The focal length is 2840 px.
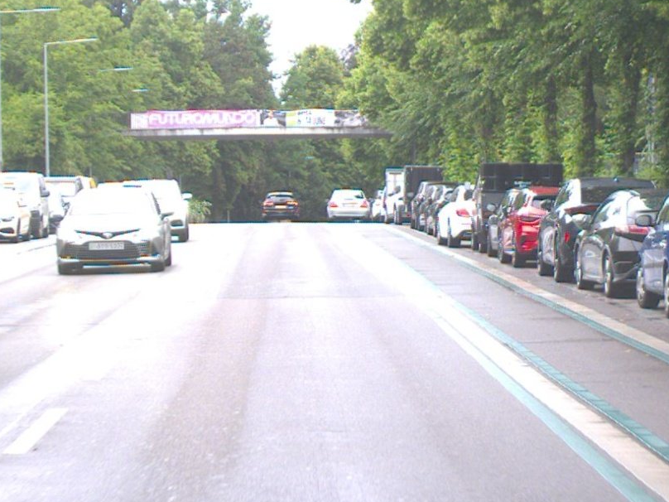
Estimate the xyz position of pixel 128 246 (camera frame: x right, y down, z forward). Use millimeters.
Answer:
(-3494, -78, 48128)

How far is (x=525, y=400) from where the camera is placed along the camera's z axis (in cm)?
1994

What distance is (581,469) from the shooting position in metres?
15.3

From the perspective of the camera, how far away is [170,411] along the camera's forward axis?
61.1ft

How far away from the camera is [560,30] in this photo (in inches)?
2815

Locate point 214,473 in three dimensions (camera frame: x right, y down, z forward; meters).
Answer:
(-0.62, 1.14, 14.73)

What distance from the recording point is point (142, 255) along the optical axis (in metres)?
48.4

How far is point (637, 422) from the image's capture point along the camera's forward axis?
18087 millimetres

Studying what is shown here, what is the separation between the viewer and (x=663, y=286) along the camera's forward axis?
3438 cm

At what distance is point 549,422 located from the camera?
18254mm

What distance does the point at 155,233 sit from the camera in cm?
4829
